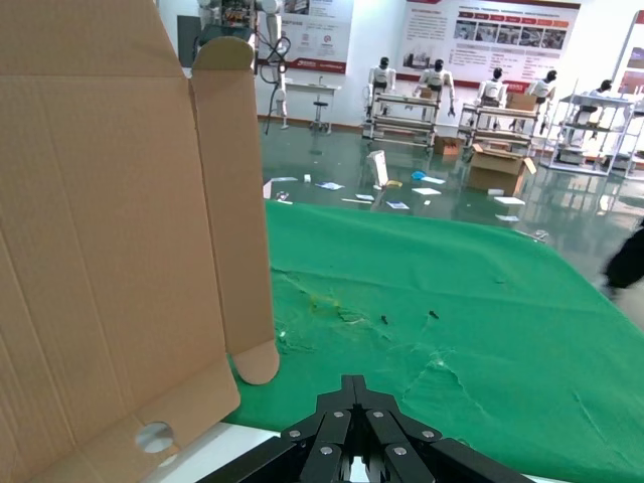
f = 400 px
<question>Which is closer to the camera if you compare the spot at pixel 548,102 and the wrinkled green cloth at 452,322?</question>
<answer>Going with the wrinkled green cloth at 452,322.</answer>
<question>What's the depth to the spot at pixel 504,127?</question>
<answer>Close to 596.6 centimetres.</answer>
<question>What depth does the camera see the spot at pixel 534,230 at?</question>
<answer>The camera is 354.8 centimetres from the spot at pixel 534,230.</answer>
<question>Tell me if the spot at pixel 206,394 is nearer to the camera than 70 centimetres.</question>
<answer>yes</answer>
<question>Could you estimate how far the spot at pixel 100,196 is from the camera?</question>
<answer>Approximately 23.6 centimetres.</answer>
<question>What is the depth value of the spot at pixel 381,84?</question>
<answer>The depth is 611.2 centimetres.</answer>
